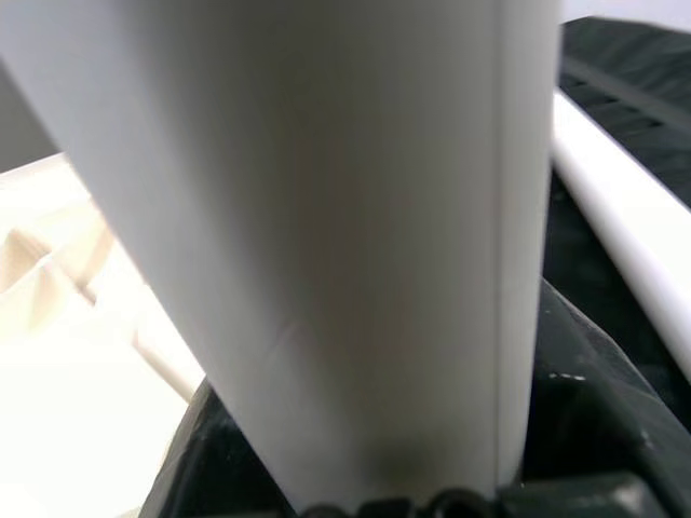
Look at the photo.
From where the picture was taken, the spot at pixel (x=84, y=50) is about 4.2 cm away.
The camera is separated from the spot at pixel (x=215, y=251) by 5.0 cm.
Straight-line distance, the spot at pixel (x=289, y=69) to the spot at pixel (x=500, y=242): 3.2 cm.
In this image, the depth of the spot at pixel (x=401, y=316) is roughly 5.3 cm.
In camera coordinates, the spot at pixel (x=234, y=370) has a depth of 6.0 cm.
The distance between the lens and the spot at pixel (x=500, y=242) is 5.3 cm.
